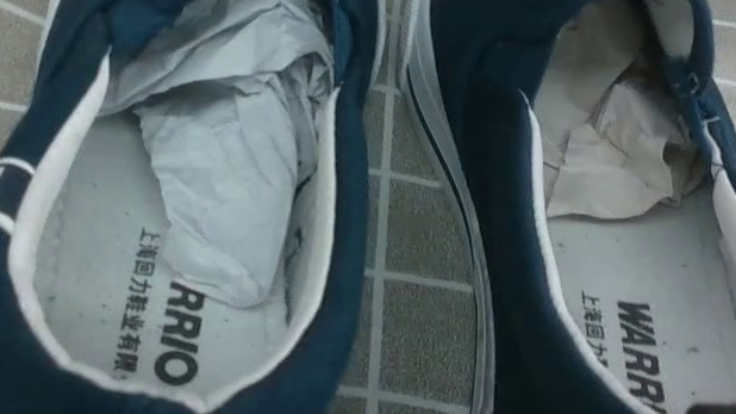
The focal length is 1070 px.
distance camera to the shoes near column 191, row 172: 24.6 cm.
the spot at pixel column 679, row 255 distance to camera: 27.3 cm.
lens-to-spot at pixel column 459, row 106 distance: 27.0 cm.
the spot at pixel column 282, row 196 depth (from camera): 24.4 cm.
depth reading for the spot at pixel column 16, row 59: 31.5 cm.
the shoes near column 191, row 172 / the spot at pixel column 207, row 185 distance: 0.5 cm.
measured distance the spot at pixel column 716, row 224 to the spot at pixel column 16, row 59: 20.1 cm.
